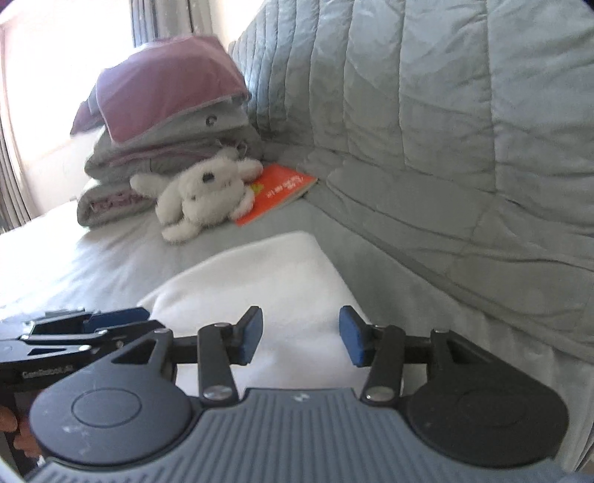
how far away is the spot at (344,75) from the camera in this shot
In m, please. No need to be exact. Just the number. 0.41
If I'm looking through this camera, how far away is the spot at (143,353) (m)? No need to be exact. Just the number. 0.07
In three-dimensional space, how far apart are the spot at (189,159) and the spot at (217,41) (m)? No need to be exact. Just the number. 0.34
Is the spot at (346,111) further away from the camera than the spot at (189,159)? no
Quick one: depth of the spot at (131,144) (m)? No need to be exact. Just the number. 0.55
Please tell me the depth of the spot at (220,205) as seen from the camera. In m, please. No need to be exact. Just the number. 0.47
